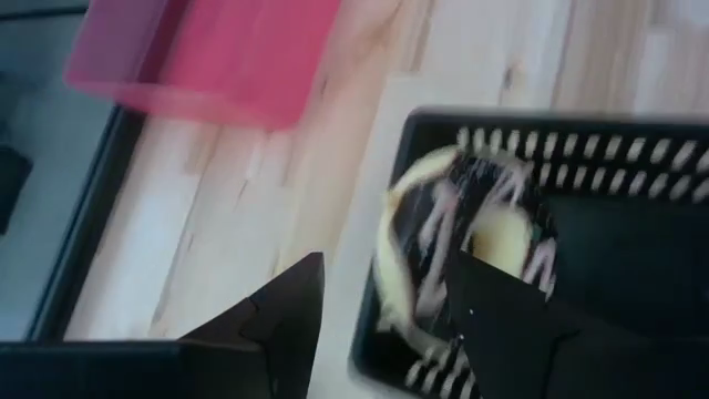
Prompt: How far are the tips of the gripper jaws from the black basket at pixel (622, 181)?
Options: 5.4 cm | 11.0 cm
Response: 11.0 cm

